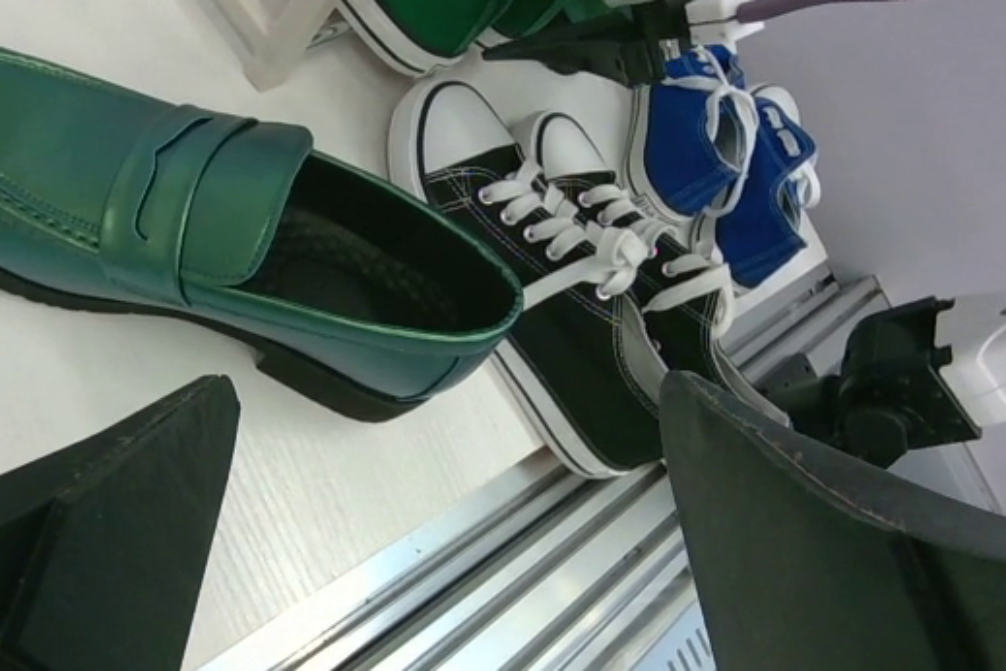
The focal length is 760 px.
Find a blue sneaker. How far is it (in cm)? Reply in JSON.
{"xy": [694, 121], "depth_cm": 55.0}
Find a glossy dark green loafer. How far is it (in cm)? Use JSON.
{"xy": [74, 189], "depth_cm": 27.3}
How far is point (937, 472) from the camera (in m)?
0.69
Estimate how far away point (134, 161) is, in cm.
28.0
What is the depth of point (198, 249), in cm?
27.2
